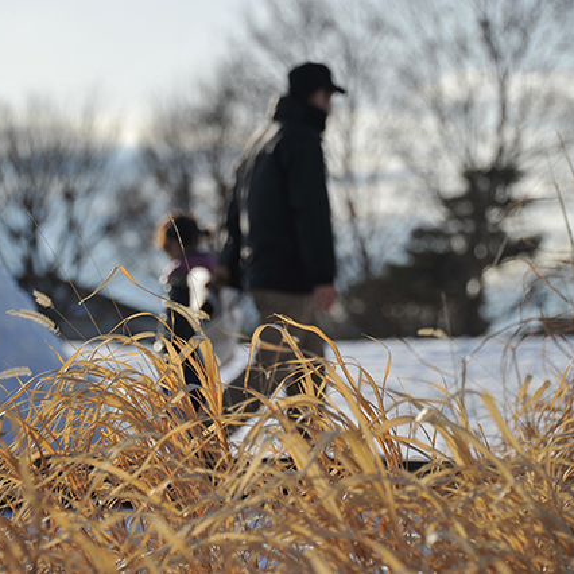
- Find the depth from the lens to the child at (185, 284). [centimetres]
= 423.8
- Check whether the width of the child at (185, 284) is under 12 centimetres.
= no
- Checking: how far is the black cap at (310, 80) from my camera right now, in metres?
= 3.785
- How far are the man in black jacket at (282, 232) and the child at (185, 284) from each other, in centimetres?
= 81.6
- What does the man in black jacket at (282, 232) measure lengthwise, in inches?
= 62.1
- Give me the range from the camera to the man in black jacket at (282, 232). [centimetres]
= 364.0
